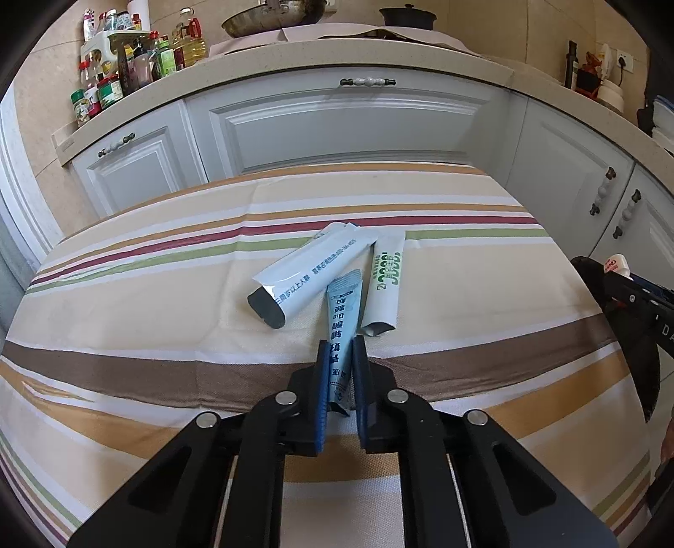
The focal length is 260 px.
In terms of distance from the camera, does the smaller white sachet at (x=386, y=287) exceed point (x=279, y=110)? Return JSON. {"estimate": false}
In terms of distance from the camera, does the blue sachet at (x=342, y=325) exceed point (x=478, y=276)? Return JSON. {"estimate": false}
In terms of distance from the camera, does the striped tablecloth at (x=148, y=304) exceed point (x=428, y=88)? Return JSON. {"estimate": false}
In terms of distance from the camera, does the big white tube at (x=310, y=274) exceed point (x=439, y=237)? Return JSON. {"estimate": false}
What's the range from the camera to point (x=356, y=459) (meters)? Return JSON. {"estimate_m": 0.096}
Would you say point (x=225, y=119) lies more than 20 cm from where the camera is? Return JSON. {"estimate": true}
